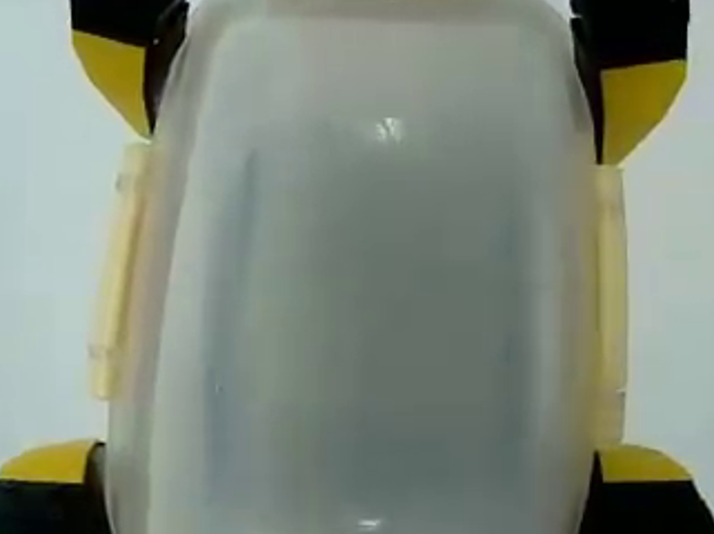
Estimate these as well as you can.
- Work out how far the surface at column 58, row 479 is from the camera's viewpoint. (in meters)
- approx. 0.073 meters
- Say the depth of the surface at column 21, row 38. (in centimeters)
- approx. 21.5 centimeters
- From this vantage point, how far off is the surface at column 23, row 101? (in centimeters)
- approx. 20.3 centimeters
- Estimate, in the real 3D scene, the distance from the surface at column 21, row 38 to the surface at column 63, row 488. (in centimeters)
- approx. 28.0 centimeters
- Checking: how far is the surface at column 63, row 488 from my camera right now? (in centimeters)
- approx. 7.1 centimeters
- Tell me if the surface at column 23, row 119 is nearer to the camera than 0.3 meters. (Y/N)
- Y
